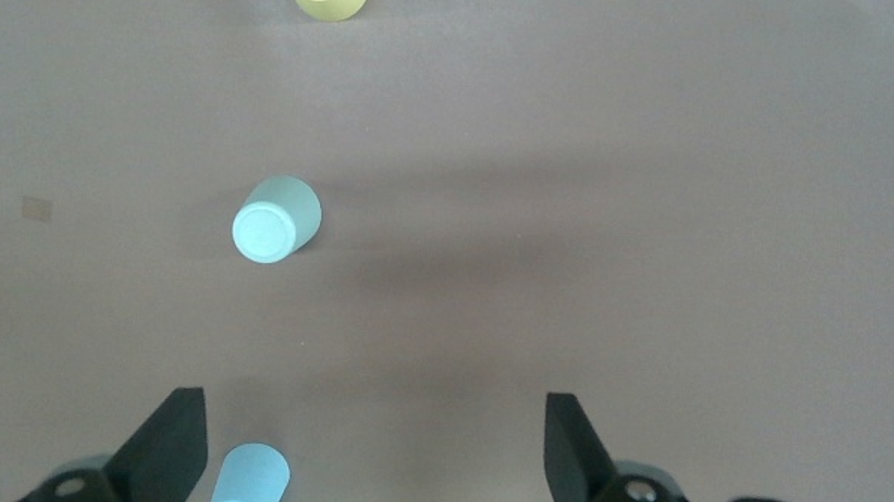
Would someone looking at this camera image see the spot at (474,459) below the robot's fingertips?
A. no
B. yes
B. yes

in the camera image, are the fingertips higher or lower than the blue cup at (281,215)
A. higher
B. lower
B. lower

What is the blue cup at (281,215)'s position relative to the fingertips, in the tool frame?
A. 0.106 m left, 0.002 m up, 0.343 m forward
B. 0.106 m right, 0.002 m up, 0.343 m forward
A. 0.106 m left, 0.002 m up, 0.343 m forward

